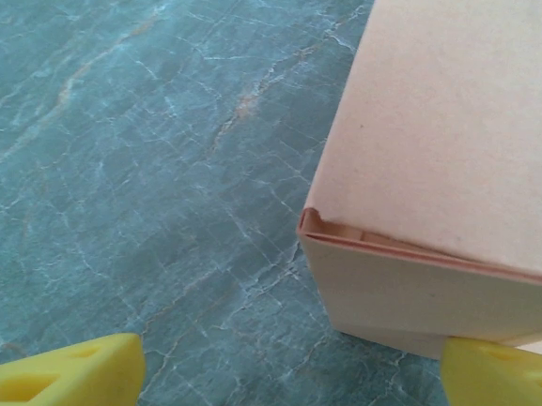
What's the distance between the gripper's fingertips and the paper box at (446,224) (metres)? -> About 0.054 m straight-line.
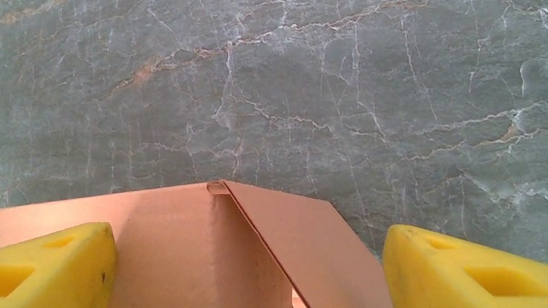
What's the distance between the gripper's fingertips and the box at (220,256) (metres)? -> About 0.011 m straight-line.
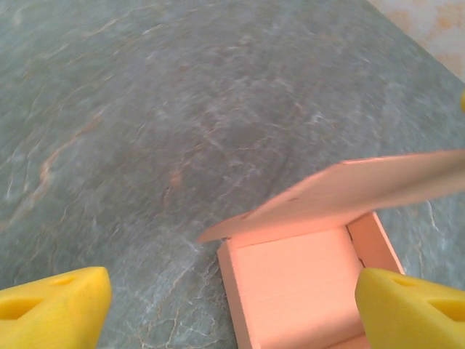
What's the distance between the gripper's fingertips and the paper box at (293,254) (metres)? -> About 0.196 m straight-line.
